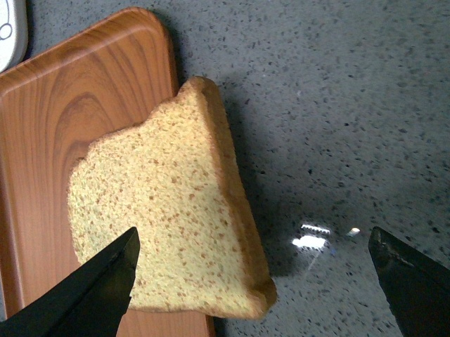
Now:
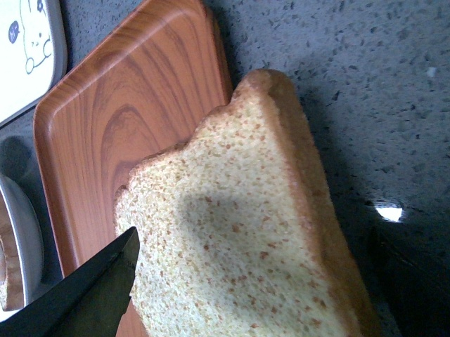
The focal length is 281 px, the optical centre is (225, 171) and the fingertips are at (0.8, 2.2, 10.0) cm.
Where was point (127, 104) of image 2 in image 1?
[88, 92]
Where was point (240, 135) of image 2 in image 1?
[182, 116]
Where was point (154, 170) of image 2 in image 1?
[113, 143]
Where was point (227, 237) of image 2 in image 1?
[167, 187]
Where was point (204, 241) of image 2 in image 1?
[149, 193]
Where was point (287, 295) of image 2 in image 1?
[204, 221]
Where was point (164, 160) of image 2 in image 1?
[123, 134]
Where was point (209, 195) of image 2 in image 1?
[156, 158]
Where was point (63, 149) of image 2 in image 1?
[11, 128]
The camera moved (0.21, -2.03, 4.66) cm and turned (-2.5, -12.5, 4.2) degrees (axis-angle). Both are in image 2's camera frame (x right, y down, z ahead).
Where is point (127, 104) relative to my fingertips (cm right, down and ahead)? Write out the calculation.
Match in image 1: (88, 92)
Lens distortion: small
With the camera's turn undone = (88, 92) rotated by (2.5, 12.5, -4.2) degrees = (151, 93)
Parallax in x = 151 − 127 = 24 px
Pixels from centre = 151 − 225 = -74 px
Depth = (focal length × move right − pixels from centre × move ahead) ÷ parallax = (281 × 0.21 − (-74) × 4.66) ÷ 24 = (59.01 − (-344.84)) ÷ 24 = 403.85 ÷ 24 = 16.8 cm
Right of the camera = (x − centre x) × depth ÷ focal length = (127 − 225) × 16.8 ÷ 281 = -5.9 cm
Down from the camera = (y − centre y) × depth ÷ focal length = (104 − 171) × 16.8 ÷ 281 = -4.0 cm
Offset = (right, down, depth) − fingertips = (-5.9, -4.0, 16.8) − (0.8, 2.2, 10.0) = (-6.7, -6.2, 6.8) cm
Between the fingers? no
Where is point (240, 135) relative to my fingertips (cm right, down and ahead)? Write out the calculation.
Match in image 1: (182, 116)
Lens distortion: small
With the camera's turn undone = (182, 116) rotated by (2.5, 12.5, -4.2) degrees = (239, 105)
Parallax in y = 105 − 135 = -30 px
Pixels from centre = 105 − 171 = -66 px
Depth = (focal length × move down − pixels from centre × move ahead) ÷ parallax = (281 × (-2.03) − (-66) × 4.66) ÷ (-30) = (-570.43 − (-307.56)) ÷ (-30) = -262.87 ÷ (-30) = 8.8 cm
Right of the camera = (x − centre x) × depth ÷ focal length = (240 − 225) × 8.8 ÷ 281 = 0.5 cm
Down from the camera = (y − centre y) × depth ÷ focal length = (135 − 171) × 8.8 ÷ 281 = -1.1 cm
Offset = (right, down, depth) − fingertips = (0.5, -1.1, 8.8) − (0.8, 2.2, 10.0) = (-0.3, -3.3, -1.2) cm
Between the fingers? no
